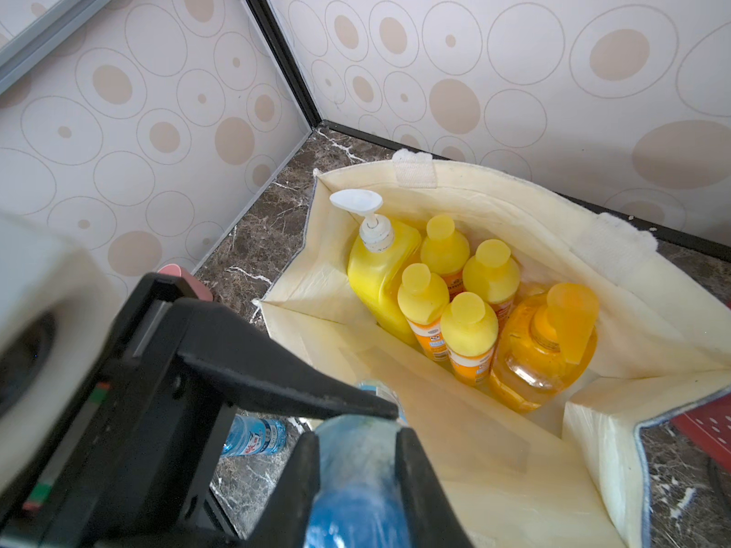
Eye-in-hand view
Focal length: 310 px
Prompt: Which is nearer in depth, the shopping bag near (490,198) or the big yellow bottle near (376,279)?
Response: Should be the shopping bag.

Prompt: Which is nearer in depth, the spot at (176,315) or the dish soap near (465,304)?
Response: Should be the spot at (176,315).

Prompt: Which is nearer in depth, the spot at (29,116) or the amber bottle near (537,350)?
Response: Should be the amber bottle near (537,350).

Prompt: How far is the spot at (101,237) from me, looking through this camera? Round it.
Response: Close to 61 centimeters.

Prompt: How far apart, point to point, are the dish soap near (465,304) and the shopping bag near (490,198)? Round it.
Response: About 9 centimeters apart.

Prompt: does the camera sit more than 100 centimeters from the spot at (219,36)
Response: No.

